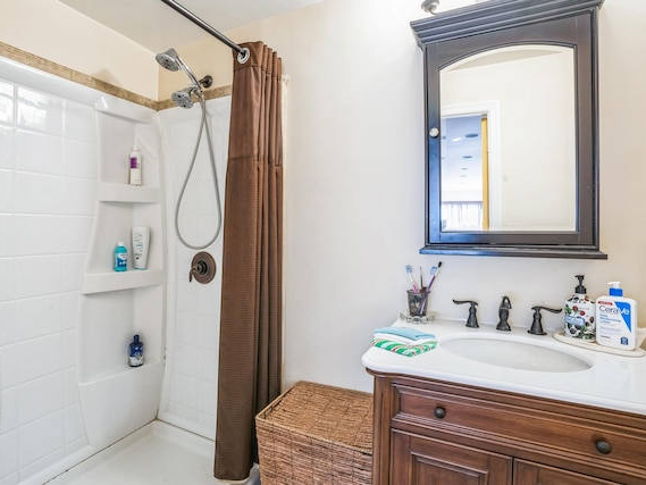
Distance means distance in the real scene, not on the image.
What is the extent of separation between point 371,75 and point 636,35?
89 centimetres

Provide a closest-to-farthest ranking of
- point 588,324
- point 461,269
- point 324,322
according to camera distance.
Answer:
point 588,324
point 461,269
point 324,322

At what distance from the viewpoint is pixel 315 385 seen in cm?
161

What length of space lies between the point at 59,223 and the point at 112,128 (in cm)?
57

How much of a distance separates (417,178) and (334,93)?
0.56 metres

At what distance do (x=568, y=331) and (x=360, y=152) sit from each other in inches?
40.1

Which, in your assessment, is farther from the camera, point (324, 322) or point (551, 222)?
point (324, 322)

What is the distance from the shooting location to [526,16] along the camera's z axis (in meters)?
1.18

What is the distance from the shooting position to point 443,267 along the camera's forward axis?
1392 millimetres

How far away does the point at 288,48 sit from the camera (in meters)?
1.68

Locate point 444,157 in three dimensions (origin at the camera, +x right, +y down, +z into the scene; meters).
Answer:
(0.47, -0.33, 1.33)

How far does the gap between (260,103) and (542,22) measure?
1.08m

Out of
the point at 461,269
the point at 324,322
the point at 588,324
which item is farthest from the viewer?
the point at 324,322

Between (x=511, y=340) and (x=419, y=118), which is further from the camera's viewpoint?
(x=419, y=118)

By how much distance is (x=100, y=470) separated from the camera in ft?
5.39

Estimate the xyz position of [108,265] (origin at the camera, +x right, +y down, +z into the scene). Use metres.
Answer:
(-1.14, 0.12, 1.79)

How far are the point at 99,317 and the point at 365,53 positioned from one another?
1832 mm

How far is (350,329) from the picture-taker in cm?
156

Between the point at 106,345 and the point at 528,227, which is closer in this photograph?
the point at 528,227

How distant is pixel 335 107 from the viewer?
62.2 inches

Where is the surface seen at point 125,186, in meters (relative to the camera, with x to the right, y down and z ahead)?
(-1.05, -0.30, 1.79)

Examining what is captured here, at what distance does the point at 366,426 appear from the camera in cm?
130

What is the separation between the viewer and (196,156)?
1888 mm
